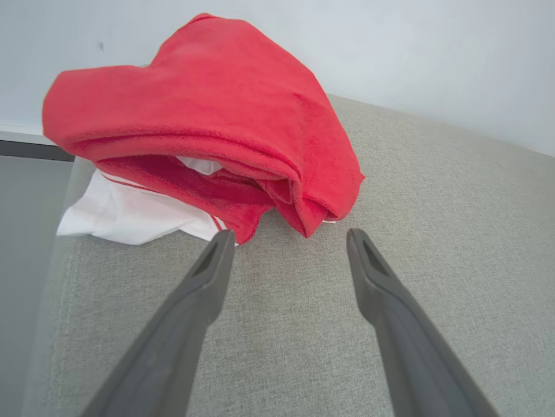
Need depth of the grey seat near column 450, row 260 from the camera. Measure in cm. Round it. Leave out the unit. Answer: 21
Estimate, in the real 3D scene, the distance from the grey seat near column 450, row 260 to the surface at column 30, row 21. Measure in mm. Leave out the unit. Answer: 581
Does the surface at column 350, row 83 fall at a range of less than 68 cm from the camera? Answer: Yes
